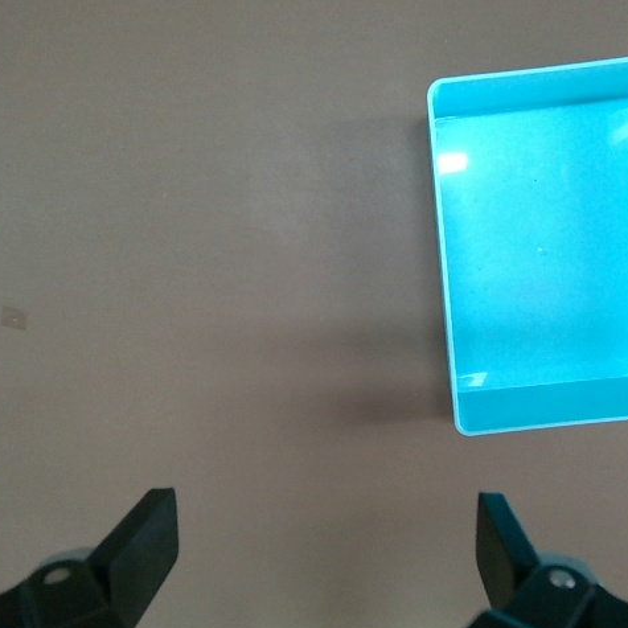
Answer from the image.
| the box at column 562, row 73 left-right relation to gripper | right |
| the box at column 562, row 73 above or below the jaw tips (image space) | above |
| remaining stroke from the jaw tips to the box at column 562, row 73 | 305 mm |
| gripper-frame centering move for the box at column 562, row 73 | 185 mm right, 240 mm up |
